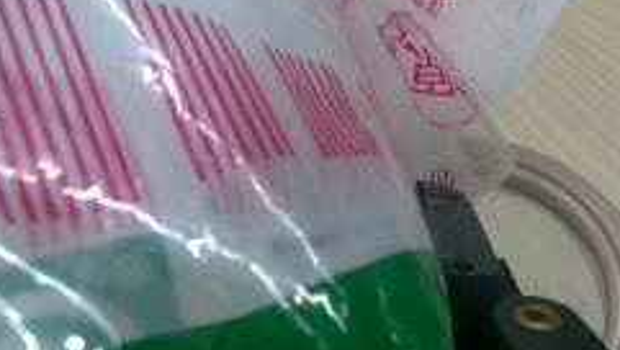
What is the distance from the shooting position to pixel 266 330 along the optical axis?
2.24 inches

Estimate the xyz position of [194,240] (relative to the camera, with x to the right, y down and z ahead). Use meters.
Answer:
(-0.011, 0.007, 0.057)

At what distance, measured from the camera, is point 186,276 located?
56mm

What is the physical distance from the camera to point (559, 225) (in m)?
0.122

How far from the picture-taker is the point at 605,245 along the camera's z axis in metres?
0.116

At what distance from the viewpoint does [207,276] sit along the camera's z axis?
56 mm

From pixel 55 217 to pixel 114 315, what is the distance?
0.011m

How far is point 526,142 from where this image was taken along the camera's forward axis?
0.246m

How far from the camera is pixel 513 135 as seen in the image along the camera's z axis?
0.250 metres

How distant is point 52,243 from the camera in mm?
53

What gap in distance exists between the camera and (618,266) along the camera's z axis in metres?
0.109

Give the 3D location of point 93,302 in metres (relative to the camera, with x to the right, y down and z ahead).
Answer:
(-0.020, 0.012, 0.053)

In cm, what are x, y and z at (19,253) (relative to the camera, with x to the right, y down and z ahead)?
(-2.6, 0.7, 5.2)
